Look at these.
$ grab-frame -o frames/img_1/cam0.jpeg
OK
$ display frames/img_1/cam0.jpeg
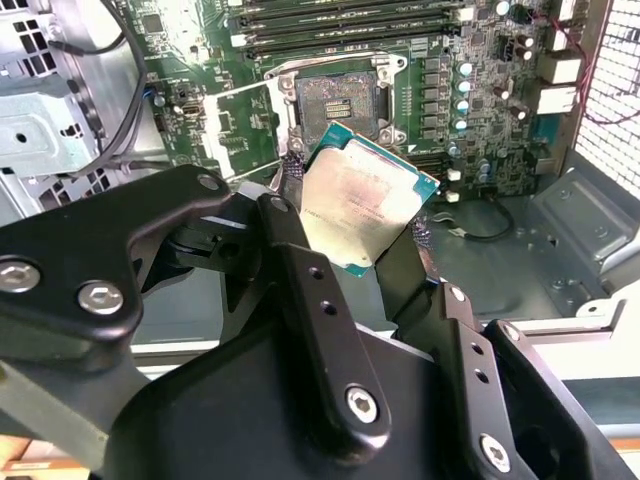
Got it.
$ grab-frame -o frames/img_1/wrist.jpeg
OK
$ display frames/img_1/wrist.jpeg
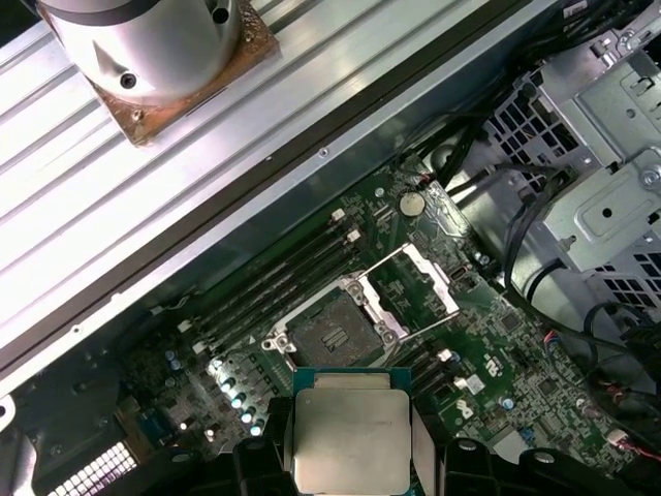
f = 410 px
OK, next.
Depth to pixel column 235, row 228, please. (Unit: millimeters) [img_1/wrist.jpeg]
189 mm.
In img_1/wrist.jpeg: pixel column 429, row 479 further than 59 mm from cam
Yes.
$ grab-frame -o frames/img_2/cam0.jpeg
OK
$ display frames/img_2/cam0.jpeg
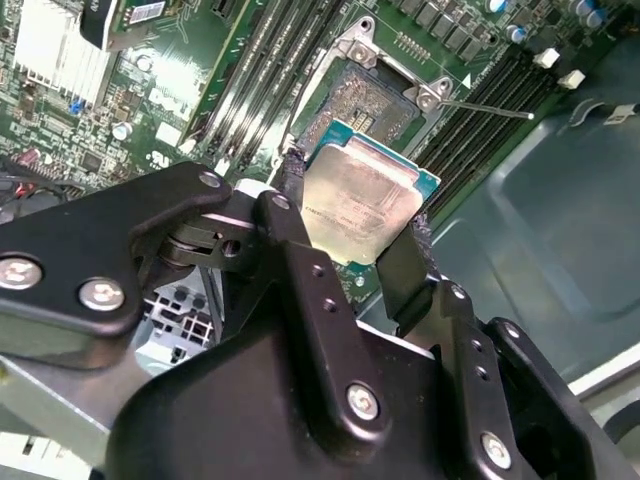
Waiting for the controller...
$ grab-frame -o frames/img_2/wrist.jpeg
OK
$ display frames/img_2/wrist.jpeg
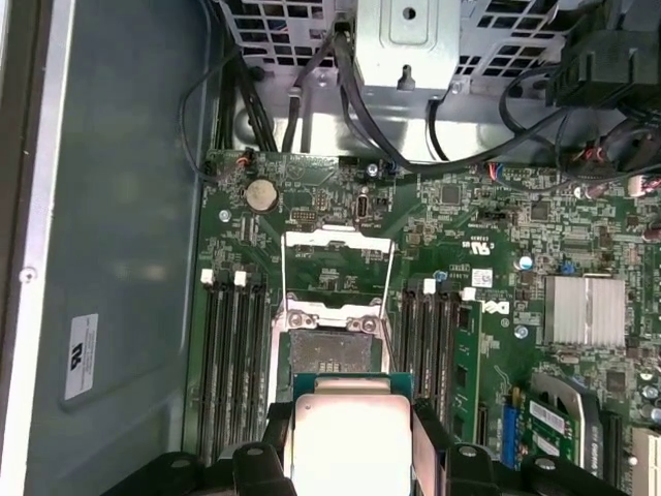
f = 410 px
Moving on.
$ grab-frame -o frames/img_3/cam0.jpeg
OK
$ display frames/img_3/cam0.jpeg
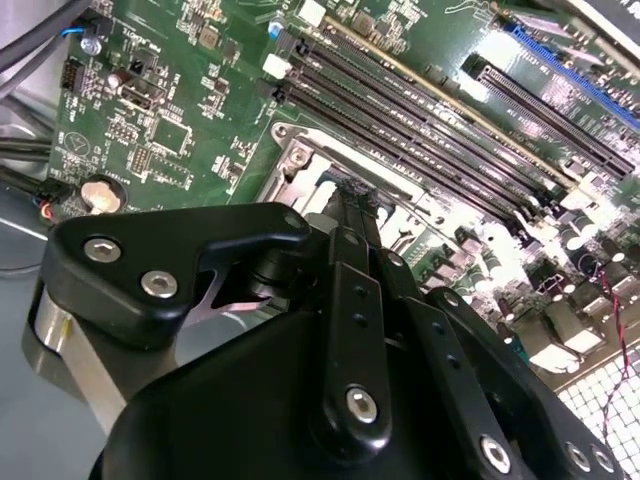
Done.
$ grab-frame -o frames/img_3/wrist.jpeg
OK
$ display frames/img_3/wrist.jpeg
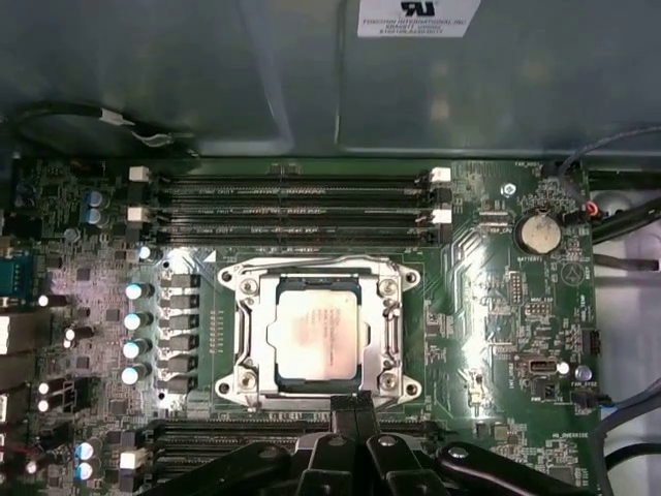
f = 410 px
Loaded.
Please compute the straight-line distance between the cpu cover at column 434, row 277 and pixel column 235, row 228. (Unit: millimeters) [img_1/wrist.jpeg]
Somewhere around 151 mm.
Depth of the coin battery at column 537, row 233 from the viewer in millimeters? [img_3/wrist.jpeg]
Estimated at 207 mm.
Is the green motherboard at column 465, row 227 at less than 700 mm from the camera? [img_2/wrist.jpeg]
Yes.
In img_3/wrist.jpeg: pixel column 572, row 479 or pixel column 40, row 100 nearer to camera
Pretty sure it's pixel column 40, row 100.
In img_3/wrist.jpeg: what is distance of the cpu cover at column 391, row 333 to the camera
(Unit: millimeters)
Looks like 202 mm.
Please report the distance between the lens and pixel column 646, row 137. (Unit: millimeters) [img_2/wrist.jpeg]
About 257 mm.
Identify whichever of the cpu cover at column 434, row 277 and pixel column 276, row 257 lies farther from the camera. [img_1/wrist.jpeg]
Pixel column 276, row 257 is further away.
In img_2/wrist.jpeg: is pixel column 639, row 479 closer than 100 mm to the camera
No.
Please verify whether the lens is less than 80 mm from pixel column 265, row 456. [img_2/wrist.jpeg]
No.
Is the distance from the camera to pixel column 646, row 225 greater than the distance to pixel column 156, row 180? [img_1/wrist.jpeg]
No.
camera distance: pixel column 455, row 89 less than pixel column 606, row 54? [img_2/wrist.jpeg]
No.
